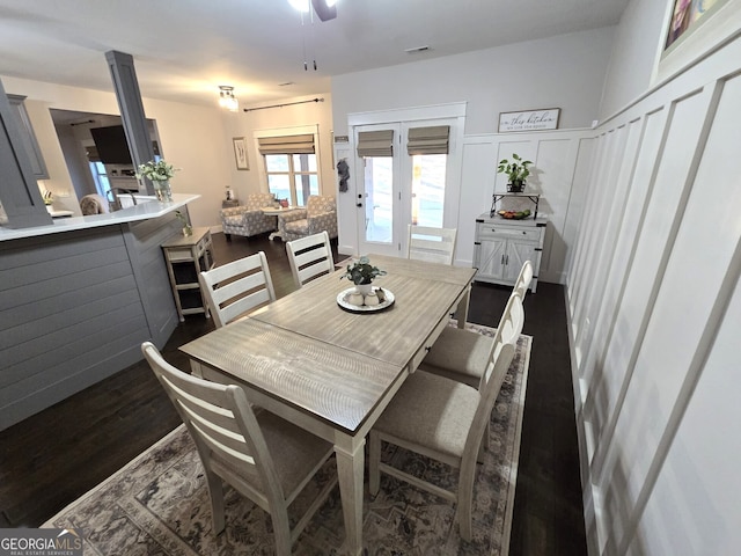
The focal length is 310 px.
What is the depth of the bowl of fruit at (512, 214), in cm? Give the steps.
Edge pixels: (497, 214), (530, 214)
Physical size ≈ 37.6 cm
Apparent size = 530 − 497 = 33 px
Depth = focal length × physical size / apparent size = 310 × 37.6 / 33 = 353.2 cm
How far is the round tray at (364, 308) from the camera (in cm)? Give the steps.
Edge pixels: (336, 299), (395, 299)
Physical size ≈ 31.1 cm
Apparent size = 395 − 336 = 59 px
Depth = focal length × physical size / apparent size = 310 × 31.1 / 59 = 163.4 cm
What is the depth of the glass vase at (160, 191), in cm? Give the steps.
Edge pixels: (163, 180), (163, 201)
Physical size ≈ 22.9 cm
Apparent size = 201 − 180 = 21 px
Depth = focal length × physical size / apparent size = 310 × 22.9 / 21 = 338.0 cm
